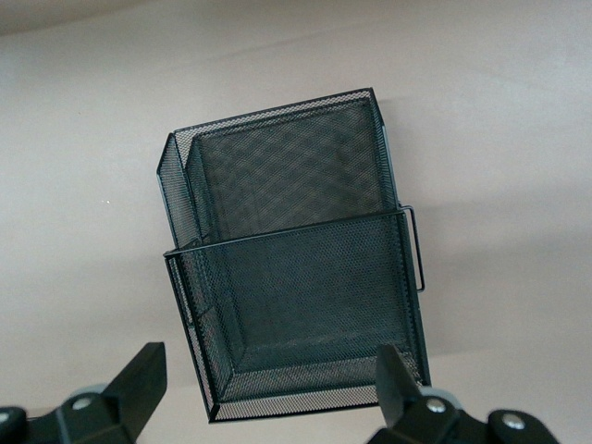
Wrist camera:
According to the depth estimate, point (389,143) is forty-eight centimetres from the camera.
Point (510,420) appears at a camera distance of ten centimetres.
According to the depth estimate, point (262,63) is forty-eight centimetres from the camera.
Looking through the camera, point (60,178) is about fifty-three centimetres away.
